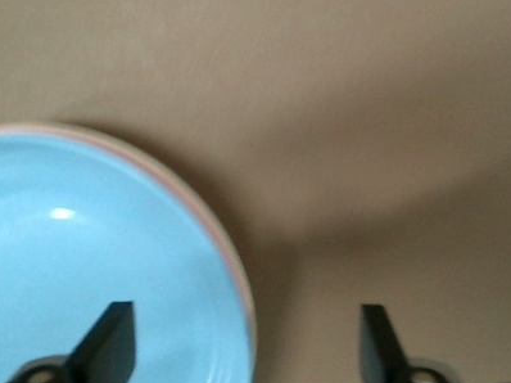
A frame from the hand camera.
From where the fingers are now, what move reaches the light blue plate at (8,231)? Give all three directions. A rough figure will do. Say it as you would aloud.
Left: thirteen centimetres, up: one centimetre, forward: eight centimetres.
